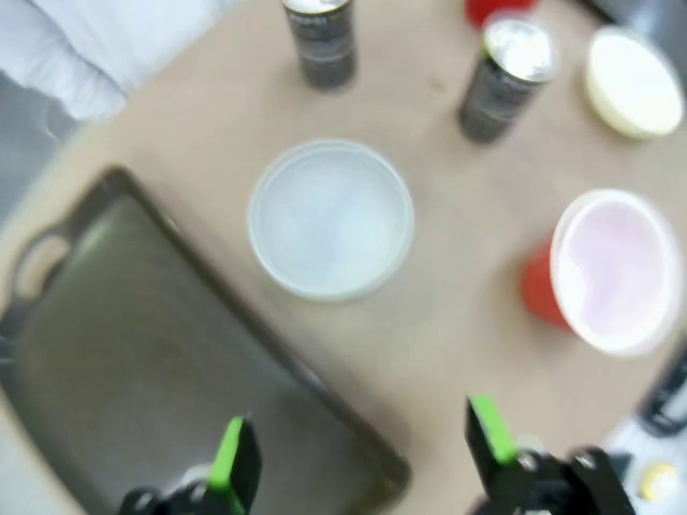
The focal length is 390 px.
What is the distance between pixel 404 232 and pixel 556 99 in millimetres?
225

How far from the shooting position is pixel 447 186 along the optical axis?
31.3 centimetres

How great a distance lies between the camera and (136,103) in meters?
0.314

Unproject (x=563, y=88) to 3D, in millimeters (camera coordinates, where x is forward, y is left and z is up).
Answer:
(330, -238, 186)

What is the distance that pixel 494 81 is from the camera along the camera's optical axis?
0.732 feet

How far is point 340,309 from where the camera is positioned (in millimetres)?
299

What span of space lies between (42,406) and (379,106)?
416 millimetres

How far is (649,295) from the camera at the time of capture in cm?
19.1

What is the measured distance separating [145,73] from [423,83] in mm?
268

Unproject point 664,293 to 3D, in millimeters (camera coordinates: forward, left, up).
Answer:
(182, -208, -17)

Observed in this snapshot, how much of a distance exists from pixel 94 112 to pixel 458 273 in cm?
37.3

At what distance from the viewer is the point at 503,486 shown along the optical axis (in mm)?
78

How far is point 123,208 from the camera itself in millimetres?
294

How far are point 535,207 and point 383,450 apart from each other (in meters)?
0.243

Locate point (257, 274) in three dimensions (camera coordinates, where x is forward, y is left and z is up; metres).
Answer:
(0.298, 0.061, -0.006)

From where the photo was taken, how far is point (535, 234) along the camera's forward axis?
0.312 m

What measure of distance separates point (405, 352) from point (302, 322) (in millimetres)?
84

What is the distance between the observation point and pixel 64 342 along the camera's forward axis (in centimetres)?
28.0
